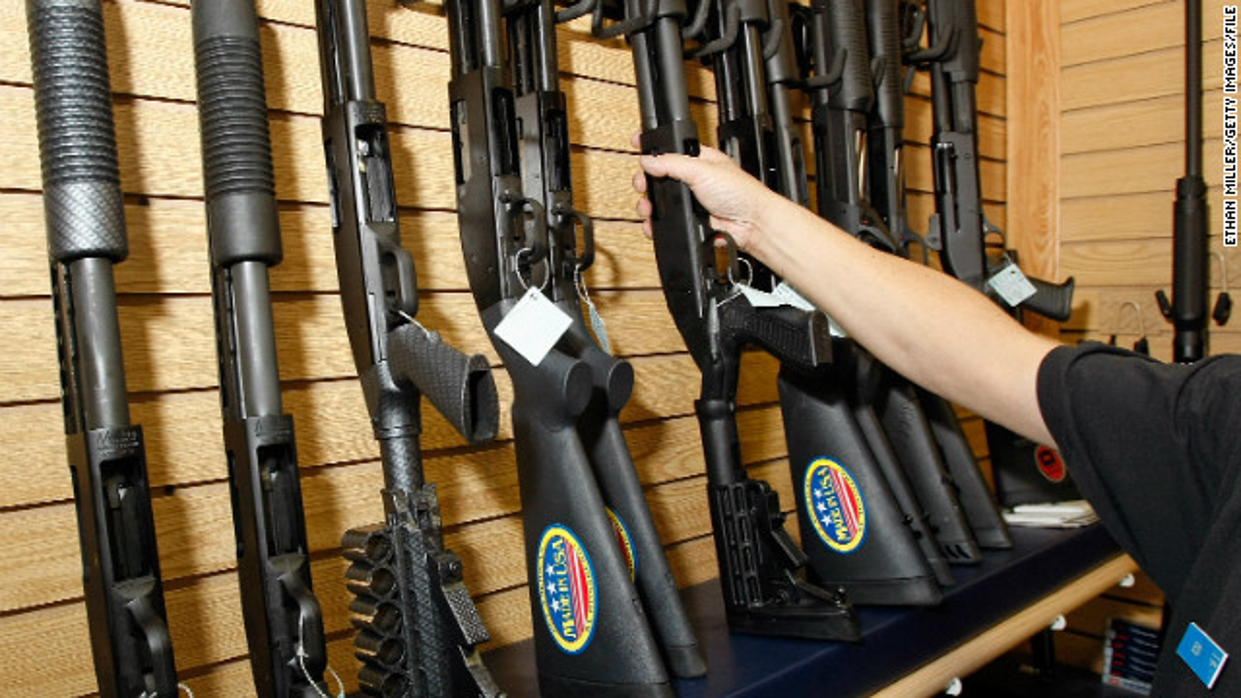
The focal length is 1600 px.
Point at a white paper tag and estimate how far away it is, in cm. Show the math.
Pixel: (534, 326)
Endpoints: (514, 349), (551, 303)
Apparent span = √((551 - 514)² + (349 - 303)²) = 59 px
Actual span ≈ 3.9 cm
Depth = focal length · actual span / apparent span = 1600 · 3.9 / 59 = 105.8 cm
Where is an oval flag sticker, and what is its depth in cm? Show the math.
Pixel: (567, 588)
Endpoints: (557, 524), (576, 652)
Apparent span = √((576 - 557)² + (652 - 524)²) = 129 px
Actual span ≈ 8.7 cm
Depth = focal length · actual span / apparent span = 1600 · 8.7 / 129 = 107.9 cm
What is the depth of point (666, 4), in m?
1.233
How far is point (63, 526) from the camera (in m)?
1.052
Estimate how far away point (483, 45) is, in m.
1.126
